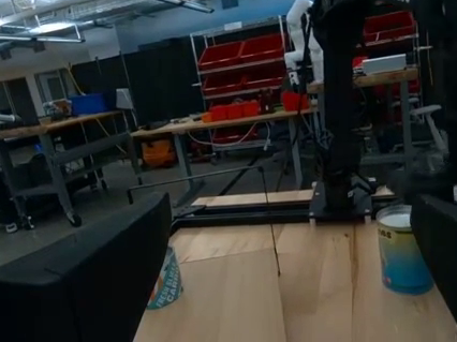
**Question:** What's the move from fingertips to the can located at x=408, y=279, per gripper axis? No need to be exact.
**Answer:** 17 cm right, 25 cm down and 27 cm forward.

